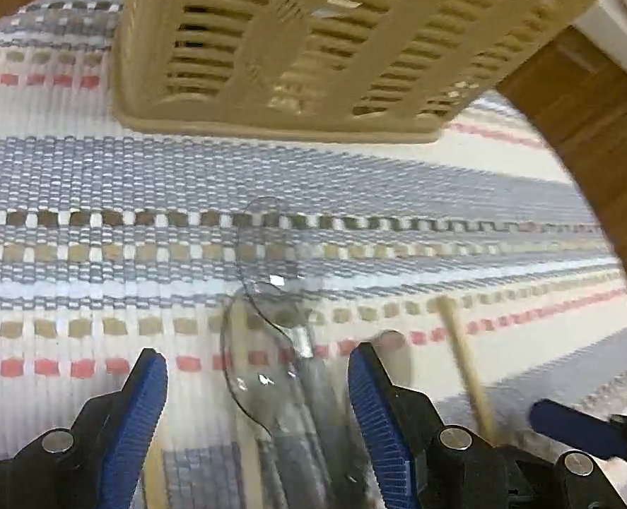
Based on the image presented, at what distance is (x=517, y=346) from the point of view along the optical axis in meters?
0.224

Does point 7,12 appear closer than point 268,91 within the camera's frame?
No

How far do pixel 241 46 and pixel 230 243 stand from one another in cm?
7.6

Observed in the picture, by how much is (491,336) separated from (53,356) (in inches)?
8.08

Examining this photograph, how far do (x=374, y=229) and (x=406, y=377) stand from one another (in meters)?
0.070

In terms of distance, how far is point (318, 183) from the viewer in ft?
0.655

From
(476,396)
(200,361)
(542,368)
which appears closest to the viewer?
(200,361)

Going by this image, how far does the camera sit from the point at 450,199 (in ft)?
0.779

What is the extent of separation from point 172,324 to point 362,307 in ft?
0.266

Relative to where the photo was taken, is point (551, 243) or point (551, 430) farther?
point (551, 243)

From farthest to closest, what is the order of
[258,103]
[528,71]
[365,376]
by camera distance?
[528,71] → [258,103] → [365,376]

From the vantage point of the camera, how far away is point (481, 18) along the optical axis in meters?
0.144

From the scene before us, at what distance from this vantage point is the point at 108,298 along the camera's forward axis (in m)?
0.142

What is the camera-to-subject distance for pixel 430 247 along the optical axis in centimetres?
21.7

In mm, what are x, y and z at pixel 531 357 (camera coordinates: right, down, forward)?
(130, 60, 228)

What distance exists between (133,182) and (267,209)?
0.057 meters

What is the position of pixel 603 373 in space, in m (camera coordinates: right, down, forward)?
(0.219, 0.087, 0.263)

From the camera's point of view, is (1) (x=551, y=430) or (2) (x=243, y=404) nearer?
(2) (x=243, y=404)

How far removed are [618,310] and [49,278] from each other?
0.391m

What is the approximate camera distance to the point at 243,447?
0.476 feet

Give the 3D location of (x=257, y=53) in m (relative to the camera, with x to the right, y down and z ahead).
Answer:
(-0.019, -0.073, 0.144)

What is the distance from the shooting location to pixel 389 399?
3.89 inches

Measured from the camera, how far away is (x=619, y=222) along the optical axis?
2.240ft
